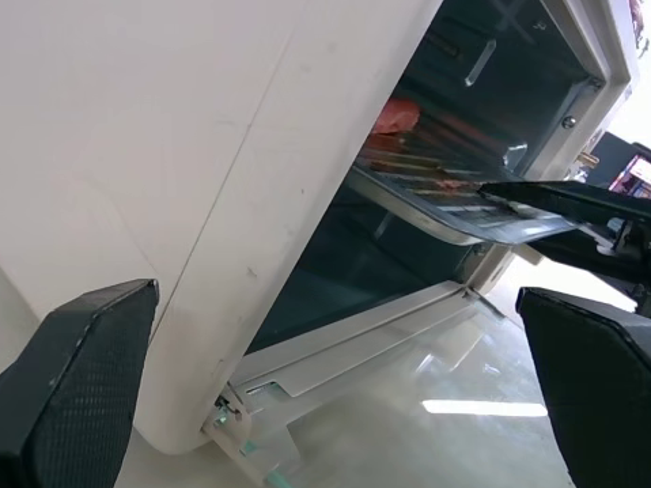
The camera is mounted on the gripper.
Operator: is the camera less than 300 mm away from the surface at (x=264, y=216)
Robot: Yep
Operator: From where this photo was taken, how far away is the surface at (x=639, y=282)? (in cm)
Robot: 24.0 cm or so.
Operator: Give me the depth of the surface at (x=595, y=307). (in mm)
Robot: Close to 87 mm.
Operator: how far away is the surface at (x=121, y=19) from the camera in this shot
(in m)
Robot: It's roughly 0.129 m from the lens.
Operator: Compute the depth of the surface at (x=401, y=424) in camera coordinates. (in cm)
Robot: Depth: 28.9 cm.
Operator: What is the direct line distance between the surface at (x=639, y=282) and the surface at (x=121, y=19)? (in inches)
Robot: Around 9.0 in, point to point.
